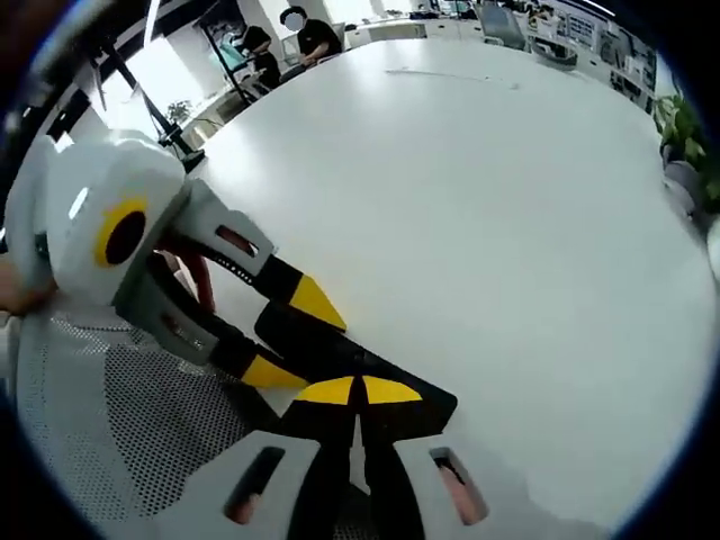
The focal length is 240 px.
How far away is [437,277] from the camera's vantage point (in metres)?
0.161

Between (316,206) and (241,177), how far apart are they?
0.191 metres

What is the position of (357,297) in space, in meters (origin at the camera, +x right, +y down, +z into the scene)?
(-0.001, 0.019, 0.171)

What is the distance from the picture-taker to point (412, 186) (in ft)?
0.680

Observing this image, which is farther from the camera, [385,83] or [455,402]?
[385,83]

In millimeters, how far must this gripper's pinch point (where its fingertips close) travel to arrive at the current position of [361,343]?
29

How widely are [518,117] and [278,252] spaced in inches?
14.19

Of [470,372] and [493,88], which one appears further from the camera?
[493,88]

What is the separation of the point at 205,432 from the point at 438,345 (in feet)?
0.667

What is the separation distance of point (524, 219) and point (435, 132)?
157 mm

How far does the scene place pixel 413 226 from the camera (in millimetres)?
186

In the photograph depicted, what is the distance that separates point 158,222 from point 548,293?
9.27 inches

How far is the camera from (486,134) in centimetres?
21.8

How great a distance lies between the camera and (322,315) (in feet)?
0.508

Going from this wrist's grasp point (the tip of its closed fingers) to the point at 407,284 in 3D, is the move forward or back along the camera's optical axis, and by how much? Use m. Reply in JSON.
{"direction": "forward", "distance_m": 0.037}

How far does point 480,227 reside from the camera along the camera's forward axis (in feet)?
0.551

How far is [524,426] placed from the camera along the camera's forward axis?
0.315ft

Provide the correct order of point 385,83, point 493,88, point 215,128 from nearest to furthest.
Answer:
point 493,88 < point 385,83 < point 215,128

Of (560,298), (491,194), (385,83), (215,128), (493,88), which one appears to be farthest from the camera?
(215,128)

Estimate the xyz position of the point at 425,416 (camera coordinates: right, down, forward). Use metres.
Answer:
(0.025, 0.053, 0.072)

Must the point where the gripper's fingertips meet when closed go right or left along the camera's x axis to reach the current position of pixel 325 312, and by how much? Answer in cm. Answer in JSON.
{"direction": "left", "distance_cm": 3.3}

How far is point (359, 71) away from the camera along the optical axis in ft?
1.557

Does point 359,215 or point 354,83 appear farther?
point 354,83

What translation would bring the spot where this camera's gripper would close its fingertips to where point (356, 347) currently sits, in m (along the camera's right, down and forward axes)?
(-0.013, -0.005, 0.023)

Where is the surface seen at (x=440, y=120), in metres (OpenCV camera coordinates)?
(0.108, -0.196, 0.252)

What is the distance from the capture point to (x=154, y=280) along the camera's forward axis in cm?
9.5

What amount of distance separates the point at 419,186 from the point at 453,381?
167mm
